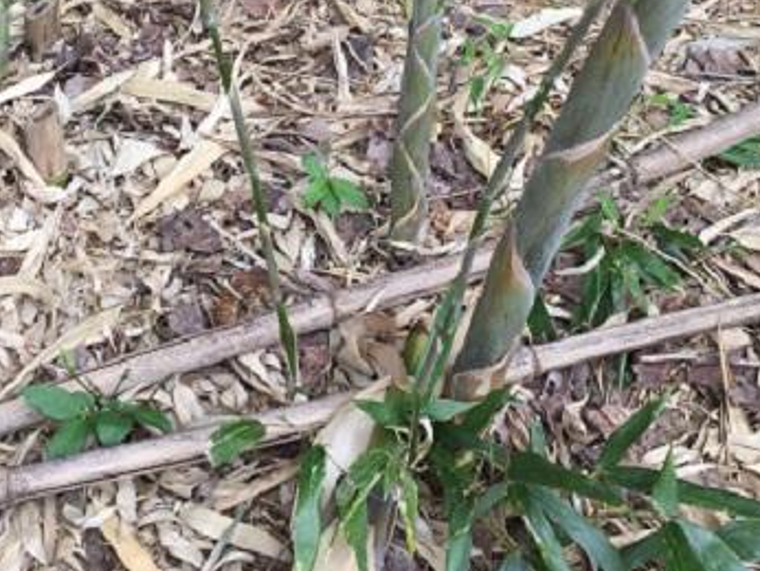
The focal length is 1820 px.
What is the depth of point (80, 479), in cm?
147.9
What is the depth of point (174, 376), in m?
1.573
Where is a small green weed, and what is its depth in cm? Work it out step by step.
Pixel: (88, 418)
Opposite edges: (23, 400), (172, 427)
Span in the image = sqrt((172 - 23)^2 + (427 - 400)^2) = 151 px
Physical span: about 12.5 cm
Distance = focal length * physical span / span in the image = 1820 * 12.5 / 151 = 150.7 cm
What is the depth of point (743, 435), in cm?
158.8
